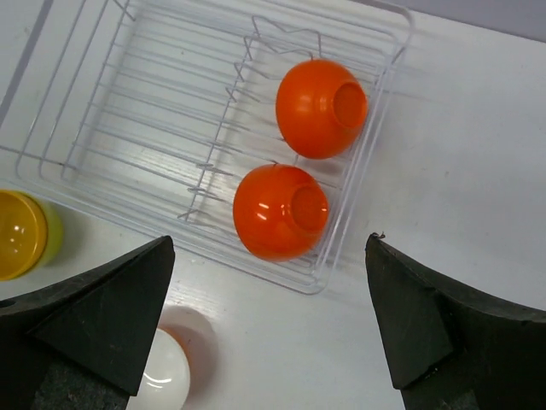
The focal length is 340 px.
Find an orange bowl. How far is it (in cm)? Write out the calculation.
Position in the image: (321, 107)
Edge pixels: (321, 60), (321, 158)
Size in the image = 158 − 60 = 98 px
Real size ≈ 10.5 cm
Depth = focal length × real size ÷ size in the image = 340 × 10.5 ÷ 98 = 36.4 cm
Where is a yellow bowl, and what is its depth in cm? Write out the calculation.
Position in the image: (31, 226)
Edge pixels: (31, 198), (31, 269)
Size in the image = 269 − 198 = 71 px
Real size ≈ 8.6 cm
Depth = focal length × real size ÷ size in the image = 340 × 8.6 ÷ 71 = 41.2 cm
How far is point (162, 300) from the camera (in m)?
0.138
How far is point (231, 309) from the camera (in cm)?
43.5
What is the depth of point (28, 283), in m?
0.463
